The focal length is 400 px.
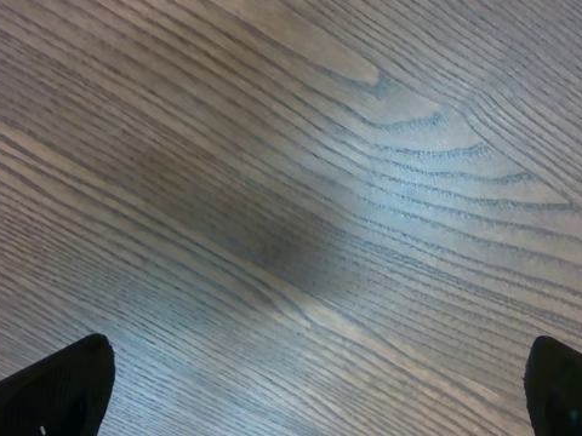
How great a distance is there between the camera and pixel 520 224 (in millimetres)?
218

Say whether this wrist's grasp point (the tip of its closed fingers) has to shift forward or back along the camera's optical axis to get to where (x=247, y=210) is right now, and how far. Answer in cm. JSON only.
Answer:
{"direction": "forward", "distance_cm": 11.9}

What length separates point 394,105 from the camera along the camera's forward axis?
20.7cm

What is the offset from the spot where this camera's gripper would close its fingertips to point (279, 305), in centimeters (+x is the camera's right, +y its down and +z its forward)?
(-1.1, 1.6, 12.8)

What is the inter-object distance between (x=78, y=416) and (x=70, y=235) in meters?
0.158

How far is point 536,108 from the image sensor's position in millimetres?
208

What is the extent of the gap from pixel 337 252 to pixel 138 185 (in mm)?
112

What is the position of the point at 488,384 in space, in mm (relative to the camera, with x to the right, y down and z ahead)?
(122, 103, 234)

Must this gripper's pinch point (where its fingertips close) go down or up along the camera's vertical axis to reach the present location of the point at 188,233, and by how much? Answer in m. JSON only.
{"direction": "up", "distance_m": 0.026}

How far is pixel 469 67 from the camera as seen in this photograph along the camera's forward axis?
0.204 metres

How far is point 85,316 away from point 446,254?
0.671 ft

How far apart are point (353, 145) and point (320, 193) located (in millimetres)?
31

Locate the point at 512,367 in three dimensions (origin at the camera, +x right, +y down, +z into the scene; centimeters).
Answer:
(13.6, 9.2, 23.2)

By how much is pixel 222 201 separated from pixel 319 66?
0.087 meters

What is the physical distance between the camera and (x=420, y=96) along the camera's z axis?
0.676ft

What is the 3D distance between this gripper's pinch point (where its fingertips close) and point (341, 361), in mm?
145

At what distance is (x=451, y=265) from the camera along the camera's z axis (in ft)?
0.726

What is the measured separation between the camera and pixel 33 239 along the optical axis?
0.214 metres

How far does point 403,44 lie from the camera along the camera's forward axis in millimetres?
202

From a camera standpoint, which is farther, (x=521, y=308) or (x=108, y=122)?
(x=521, y=308)

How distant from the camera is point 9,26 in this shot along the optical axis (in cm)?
19.8

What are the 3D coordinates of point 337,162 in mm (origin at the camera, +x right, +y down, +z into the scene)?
(25, -30, 211)

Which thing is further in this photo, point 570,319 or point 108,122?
point 570,319

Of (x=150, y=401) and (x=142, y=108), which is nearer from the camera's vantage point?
(x=142, y=108)

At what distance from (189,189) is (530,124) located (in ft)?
0.621
